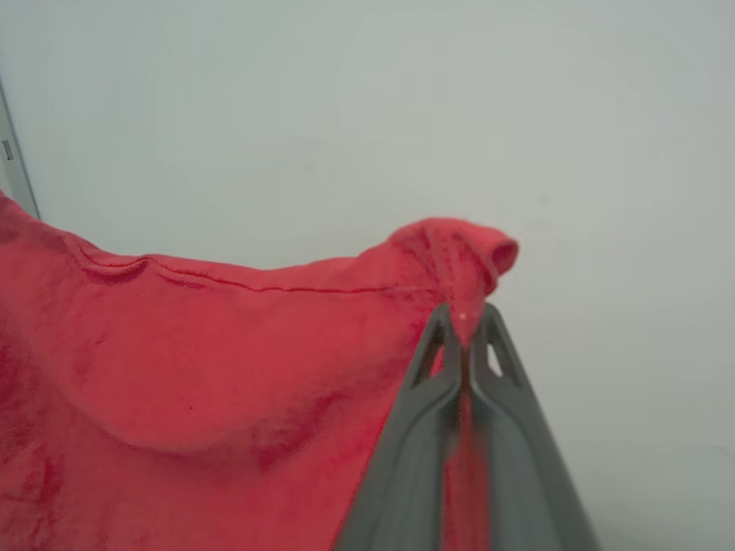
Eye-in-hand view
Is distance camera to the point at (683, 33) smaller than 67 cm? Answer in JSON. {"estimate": true}
